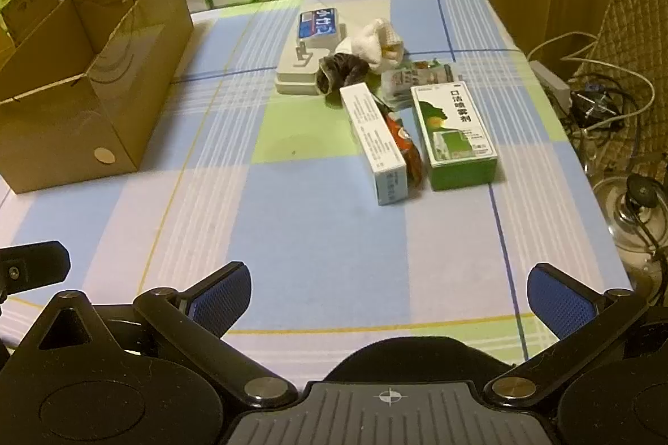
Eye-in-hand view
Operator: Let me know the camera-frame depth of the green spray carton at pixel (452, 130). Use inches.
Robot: 14.4 in
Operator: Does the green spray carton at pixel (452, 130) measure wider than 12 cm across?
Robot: no
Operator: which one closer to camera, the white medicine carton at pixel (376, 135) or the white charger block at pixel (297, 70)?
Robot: the white medicine carton
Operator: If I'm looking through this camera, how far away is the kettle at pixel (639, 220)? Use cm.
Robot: 47.5 cm
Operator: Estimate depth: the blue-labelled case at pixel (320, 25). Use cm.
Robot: 52.2 cm
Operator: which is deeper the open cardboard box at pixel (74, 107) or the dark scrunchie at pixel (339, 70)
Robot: the dark scrunchie
